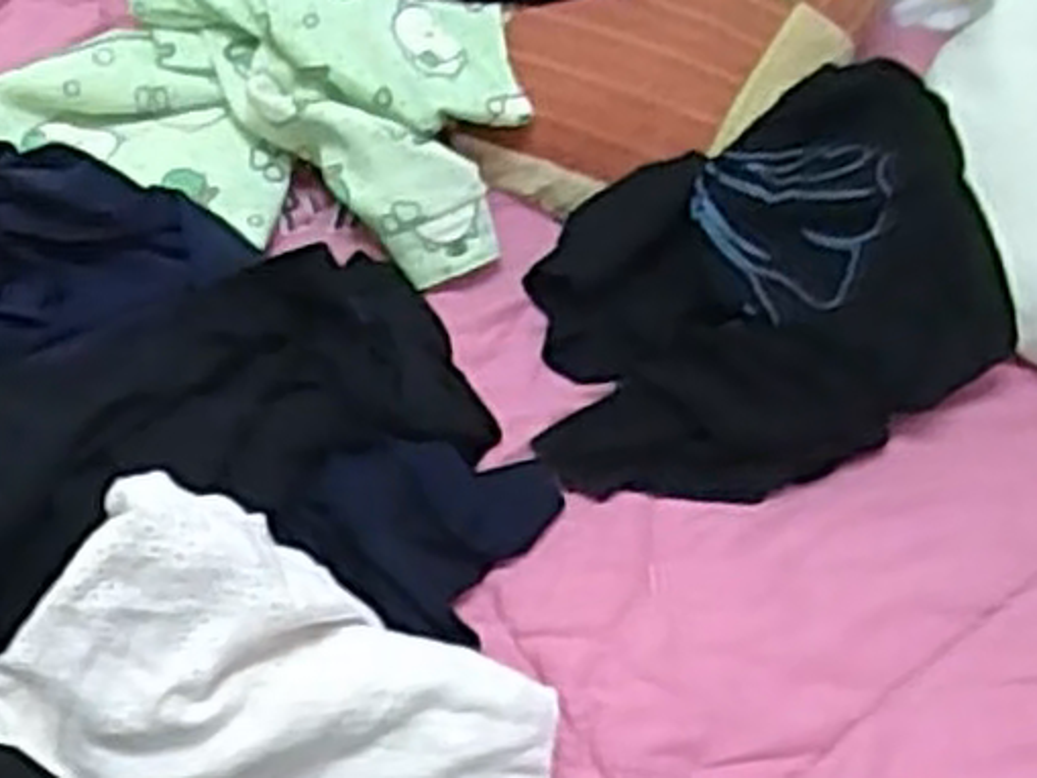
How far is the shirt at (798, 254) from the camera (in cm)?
87.3
